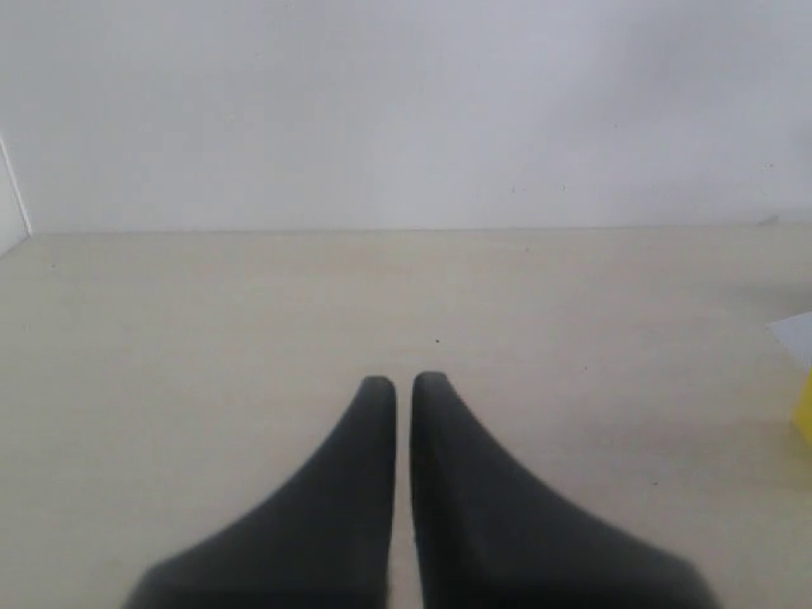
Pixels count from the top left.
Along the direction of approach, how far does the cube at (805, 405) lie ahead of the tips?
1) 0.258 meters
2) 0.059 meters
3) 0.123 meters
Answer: 1) 0.258 meters
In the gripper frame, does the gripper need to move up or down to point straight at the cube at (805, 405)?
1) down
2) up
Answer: 1) down
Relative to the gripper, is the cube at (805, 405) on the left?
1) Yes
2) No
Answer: 2) No
